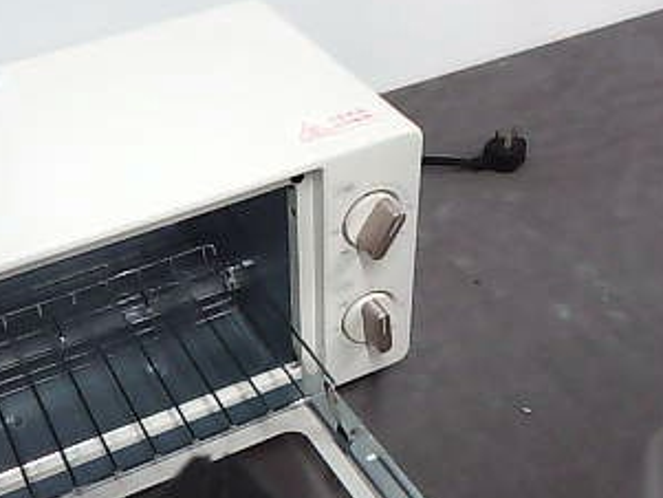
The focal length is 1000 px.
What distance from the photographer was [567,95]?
97.9 cm

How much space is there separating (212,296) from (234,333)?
0.128 ft

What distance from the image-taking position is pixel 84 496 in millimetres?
562

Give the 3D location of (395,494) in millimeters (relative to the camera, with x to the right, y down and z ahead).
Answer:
(35, 136, 555)

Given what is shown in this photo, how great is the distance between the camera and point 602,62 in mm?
1028

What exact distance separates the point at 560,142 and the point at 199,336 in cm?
40.9

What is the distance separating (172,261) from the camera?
71.2cm

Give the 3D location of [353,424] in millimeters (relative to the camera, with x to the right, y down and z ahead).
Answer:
(13, 104, 597)

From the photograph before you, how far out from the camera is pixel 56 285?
67.5 cm

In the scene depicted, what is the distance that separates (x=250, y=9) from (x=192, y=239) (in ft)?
0.544

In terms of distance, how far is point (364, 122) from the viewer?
0.555 metres

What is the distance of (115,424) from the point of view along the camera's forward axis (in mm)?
606

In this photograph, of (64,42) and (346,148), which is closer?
(346,148)

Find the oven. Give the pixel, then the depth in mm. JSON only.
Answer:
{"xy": [42, 133], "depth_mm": 557}

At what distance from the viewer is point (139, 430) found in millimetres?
587

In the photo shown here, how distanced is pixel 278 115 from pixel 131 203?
0.110 m

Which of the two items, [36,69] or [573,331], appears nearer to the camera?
[36,69]
